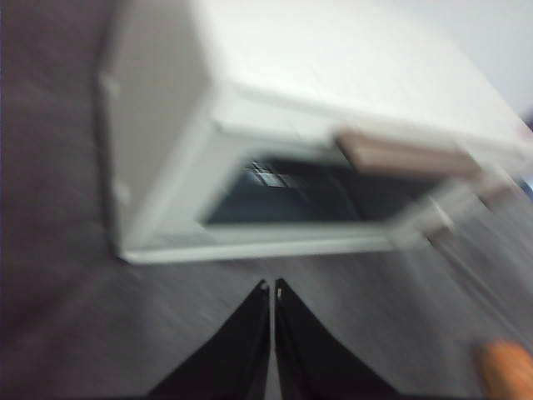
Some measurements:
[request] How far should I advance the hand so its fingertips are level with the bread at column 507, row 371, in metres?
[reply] 0.226 m.
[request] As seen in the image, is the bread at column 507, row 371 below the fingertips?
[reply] Yes.
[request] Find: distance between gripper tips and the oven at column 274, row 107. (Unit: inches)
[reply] Estimated at 4.0 in.
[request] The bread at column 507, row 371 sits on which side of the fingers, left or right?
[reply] The answer is right.
